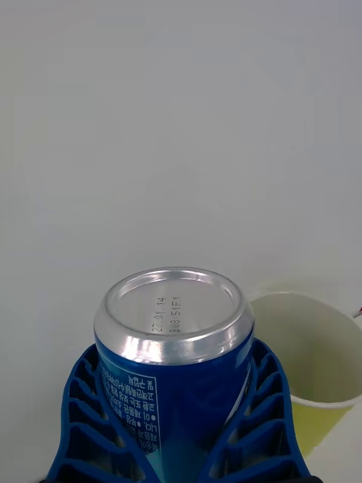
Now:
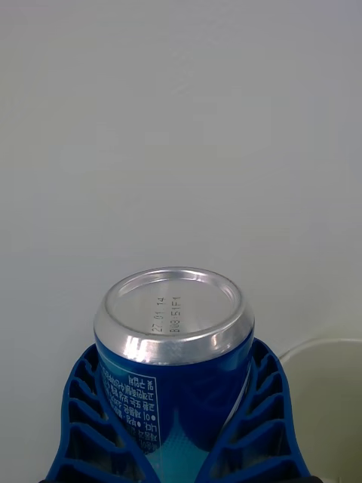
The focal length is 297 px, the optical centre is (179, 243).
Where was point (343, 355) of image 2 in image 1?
[286, 302]
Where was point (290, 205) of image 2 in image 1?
[257, 209]
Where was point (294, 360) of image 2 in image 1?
[253, 303]
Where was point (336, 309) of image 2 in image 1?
[284, 273]
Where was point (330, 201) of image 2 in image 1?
[285, 206]
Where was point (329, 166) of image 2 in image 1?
[285, 184]
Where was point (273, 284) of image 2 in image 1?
[242, 257]
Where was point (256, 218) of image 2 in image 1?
[234, 218]
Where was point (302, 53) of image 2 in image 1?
[273, 114]
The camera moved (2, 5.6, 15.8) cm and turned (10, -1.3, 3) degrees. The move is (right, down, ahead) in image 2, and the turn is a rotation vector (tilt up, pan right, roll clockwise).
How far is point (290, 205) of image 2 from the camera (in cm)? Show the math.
Match in image 1: (257, 209)
Lens distortion: small
Corrected for the turn = (257, 209) rotated by (-10, 1.3, -3) degrees = (263, 257)
Disparity in y = 257 − 205 = 52 px
Pixels from centre = 257 − 243 = 14 px
Depth = (focal length × move down − pixels from centre × move ahead) / disparity = (297 × 5.6 − 14 × 15.8) / 52 = (1663.2 − 221.2) / 52 = 1442 / 52 = 27.7 cm
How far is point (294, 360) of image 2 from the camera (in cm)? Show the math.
Match in image 1: (253, 303)
Lens distortion: small
Corrected for the turn = (253, 303) rotated by (-10, 1.3, -3) degrees = (269, 356)
Disparity in x = 269 − 294 = -25 px
Pixels from centre = 269 − 179 = 90 px
Depth = (focal length × move right − pixels from centre × move ahead) / disparity = (297 × 2 − 90 × 15.8) / (-25) = (594 − 1422) / (-25) = -828 / (-25) = 33.1 cm
